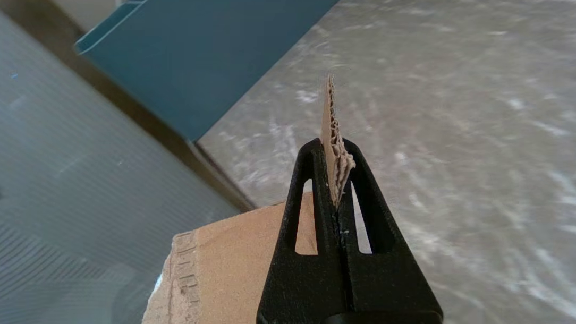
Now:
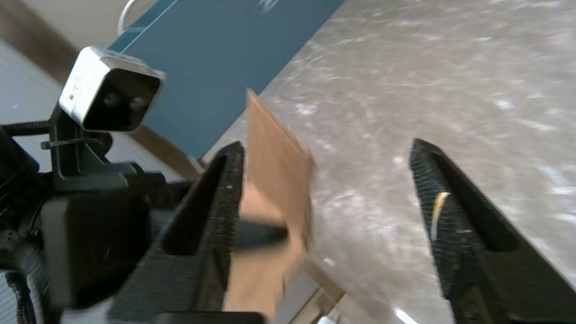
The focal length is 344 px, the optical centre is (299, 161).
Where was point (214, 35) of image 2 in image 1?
[216, 13]
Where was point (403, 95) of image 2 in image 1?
[409, 88]
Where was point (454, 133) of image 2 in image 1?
[460, 131]
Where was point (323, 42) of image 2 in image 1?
[329, 27]
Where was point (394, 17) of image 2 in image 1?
[405, 4]
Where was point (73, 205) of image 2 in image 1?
moved
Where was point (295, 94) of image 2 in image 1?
[297, 80]
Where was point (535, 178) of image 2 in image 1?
[543, 185]
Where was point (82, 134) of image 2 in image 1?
moved
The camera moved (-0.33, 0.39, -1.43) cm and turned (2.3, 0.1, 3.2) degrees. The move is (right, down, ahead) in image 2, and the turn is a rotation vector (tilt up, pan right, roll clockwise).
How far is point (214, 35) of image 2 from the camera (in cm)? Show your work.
Match in image 1: (216, 13)
Lens distortion: small
With the camera's turn undone = (216, 13) rotated by (-2.3, -0.1, -3.2) degrees = (209, 34)
Disparity in x = 209 - 214 = -5 px, too small to triangulate
Depth ≈ 46.9 cm
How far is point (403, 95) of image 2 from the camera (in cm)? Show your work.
Match in image 1: (409, 88)
Lens distortion: small
With the camera's turn undone = (409, 88) rotated by (-2.3, -0.1, -3.2) degrees = (404, 96)
Disparity in x = 404 - 403 = 1 px, too small to triangulate
Depth ≈ 37.0 cm
